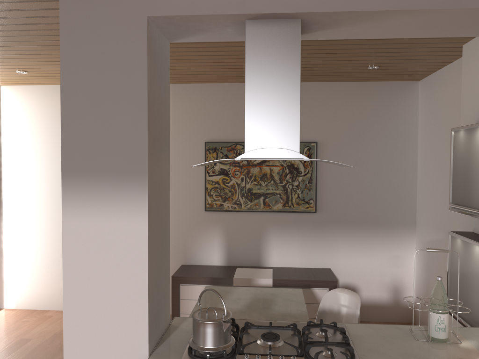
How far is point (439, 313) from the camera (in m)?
2.023
